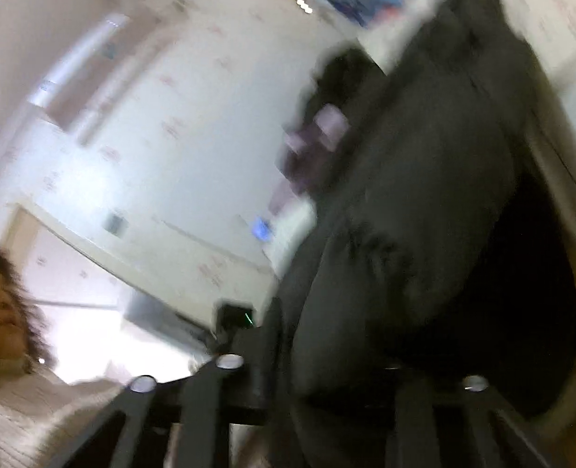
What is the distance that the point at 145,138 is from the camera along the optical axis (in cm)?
131.6

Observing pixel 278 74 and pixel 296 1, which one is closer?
pixel 296 1

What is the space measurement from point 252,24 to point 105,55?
96.8 centimetres

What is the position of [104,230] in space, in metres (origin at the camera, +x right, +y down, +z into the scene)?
(-0.938, -0.020, 1.251)

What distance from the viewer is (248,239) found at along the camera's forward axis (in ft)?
4.39

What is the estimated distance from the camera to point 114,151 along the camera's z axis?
128.8cm

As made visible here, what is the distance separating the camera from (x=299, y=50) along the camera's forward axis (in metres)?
1.51

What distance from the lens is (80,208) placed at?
124.0 centimetres

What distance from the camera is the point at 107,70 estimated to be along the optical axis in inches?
50.79

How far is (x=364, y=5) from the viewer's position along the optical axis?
1014 millimetres

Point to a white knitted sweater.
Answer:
(2,435)

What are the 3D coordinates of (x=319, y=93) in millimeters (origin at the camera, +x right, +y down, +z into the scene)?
(132, -613, 1135)

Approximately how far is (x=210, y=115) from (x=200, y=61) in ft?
1.35

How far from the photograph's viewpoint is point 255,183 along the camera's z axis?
137.1 centimetres

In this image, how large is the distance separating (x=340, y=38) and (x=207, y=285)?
5.099ft

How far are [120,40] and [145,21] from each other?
21.0cm
